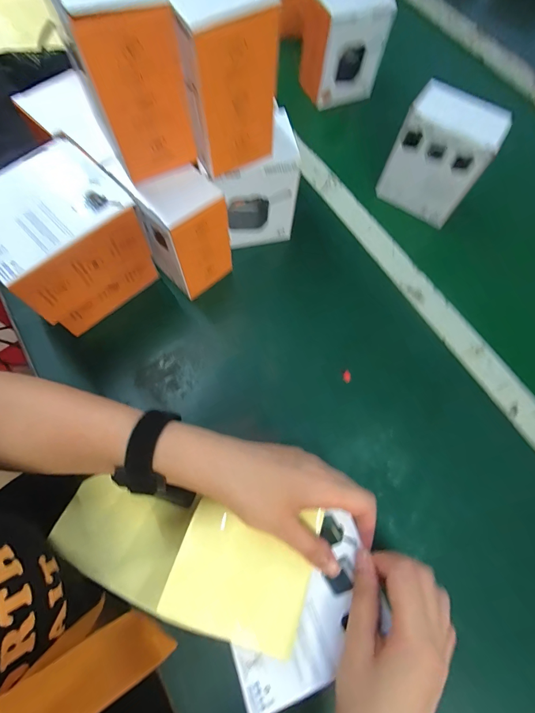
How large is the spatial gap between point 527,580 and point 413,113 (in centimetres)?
48.2

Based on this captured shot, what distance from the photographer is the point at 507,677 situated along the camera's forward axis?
282 millimetres

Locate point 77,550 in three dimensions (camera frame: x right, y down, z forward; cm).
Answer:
(-16.2, 16.6, 29.4)

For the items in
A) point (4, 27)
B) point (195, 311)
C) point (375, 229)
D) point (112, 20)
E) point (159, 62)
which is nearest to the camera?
point (112, 20)

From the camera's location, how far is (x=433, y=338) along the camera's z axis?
15.40 inches

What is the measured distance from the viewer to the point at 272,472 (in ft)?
0.768

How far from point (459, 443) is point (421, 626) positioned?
0.643 feet

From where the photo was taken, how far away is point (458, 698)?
0.277 metres

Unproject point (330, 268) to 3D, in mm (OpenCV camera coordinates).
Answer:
(76, -106, 417)

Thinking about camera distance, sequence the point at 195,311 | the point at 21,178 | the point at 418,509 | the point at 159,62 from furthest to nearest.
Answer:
the point at 195,311, the point at 418,509, the point at 21,178, the point at 159,62

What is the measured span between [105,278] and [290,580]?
28.9cm

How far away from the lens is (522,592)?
309mm

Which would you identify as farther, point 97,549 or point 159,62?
point 97,549

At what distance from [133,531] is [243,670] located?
0.137 m

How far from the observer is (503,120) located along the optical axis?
1.233 ft

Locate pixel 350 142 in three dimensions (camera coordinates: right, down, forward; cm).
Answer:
(14.5, -37.5, 60.4)

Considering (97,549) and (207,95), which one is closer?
(207,95)

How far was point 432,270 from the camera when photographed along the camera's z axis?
568 mm

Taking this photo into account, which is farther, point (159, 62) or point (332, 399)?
point (332, 399)

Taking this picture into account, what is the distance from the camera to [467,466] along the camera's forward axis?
34.4 centimetres

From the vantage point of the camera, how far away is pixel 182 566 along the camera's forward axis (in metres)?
0.238

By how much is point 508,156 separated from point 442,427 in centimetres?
48.2

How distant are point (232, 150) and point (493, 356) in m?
0.344
